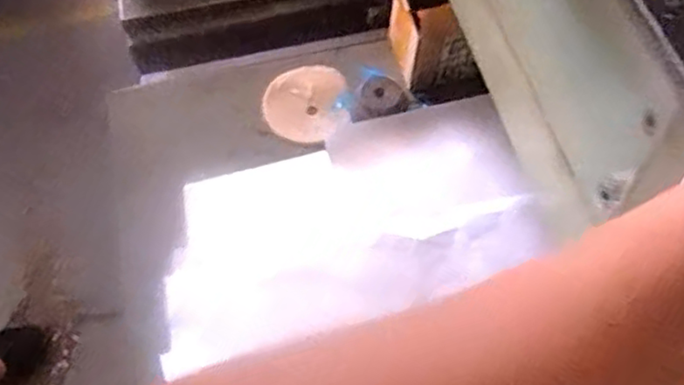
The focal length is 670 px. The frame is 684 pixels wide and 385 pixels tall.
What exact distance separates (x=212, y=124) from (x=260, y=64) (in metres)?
0.096

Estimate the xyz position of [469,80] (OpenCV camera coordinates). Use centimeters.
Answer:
(14.4, -12.7, 77.6)

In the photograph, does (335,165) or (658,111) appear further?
(335,165)

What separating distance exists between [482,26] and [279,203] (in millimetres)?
292

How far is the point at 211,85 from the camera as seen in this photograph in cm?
86.3

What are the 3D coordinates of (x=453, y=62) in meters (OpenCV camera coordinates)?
(0.125, -0.146, 0.770)

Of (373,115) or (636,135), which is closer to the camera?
(636,135)

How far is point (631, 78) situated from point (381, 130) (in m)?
0.423

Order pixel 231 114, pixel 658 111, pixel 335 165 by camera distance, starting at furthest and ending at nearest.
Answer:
1. pixel 231 114
2. pixel 335 165
3. pixel 658 111

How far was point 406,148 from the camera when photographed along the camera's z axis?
0.726 meters

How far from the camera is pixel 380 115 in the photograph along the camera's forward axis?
2.521 feet

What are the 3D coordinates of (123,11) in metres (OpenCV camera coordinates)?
(-0.294, -0.242, 0.904)

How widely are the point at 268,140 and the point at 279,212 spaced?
0.350ft

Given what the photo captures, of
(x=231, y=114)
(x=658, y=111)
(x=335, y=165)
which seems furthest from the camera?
(x=231, y=114)

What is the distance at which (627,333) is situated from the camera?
7.57 inches

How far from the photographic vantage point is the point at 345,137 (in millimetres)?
762

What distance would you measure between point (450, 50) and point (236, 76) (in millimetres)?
270

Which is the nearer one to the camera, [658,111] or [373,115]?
[658,111]

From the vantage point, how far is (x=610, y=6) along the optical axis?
1.140 feet

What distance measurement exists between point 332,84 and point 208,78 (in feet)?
0.566

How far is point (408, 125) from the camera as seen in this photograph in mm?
747

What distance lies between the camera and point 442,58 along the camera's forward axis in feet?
2.536

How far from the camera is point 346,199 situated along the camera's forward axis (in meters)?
0.713
